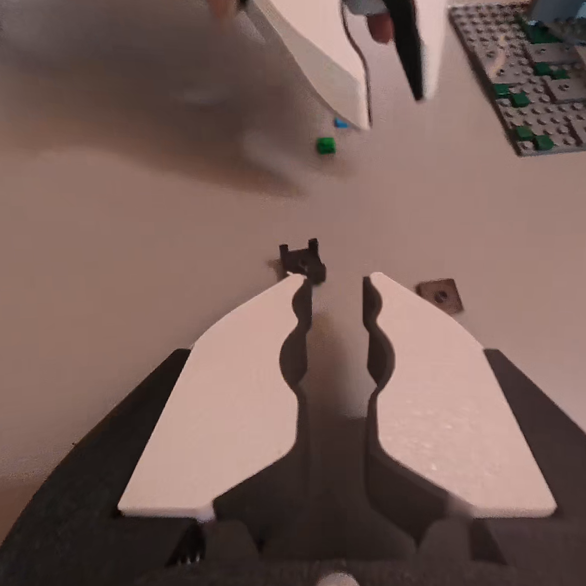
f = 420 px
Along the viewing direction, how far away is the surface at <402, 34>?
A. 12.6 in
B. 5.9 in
B
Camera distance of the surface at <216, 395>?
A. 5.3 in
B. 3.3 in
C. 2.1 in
B
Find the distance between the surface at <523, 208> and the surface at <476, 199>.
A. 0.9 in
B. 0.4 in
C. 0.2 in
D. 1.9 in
A
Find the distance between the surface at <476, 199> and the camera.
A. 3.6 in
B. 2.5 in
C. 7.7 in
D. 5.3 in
C
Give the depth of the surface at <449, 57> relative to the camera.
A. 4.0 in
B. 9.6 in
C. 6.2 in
B
